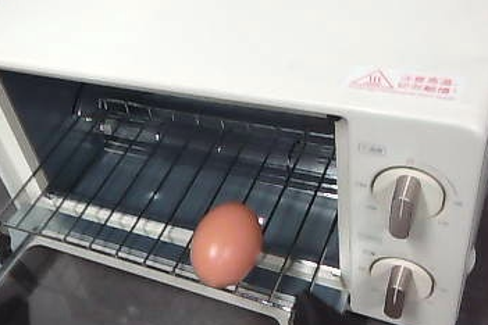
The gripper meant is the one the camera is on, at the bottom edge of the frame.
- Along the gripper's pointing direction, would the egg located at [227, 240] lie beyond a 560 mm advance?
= no
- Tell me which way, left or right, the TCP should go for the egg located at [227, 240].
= right
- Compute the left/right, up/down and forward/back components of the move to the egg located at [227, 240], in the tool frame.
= 43 mm to the right / 118 mm down / 250 mm forward
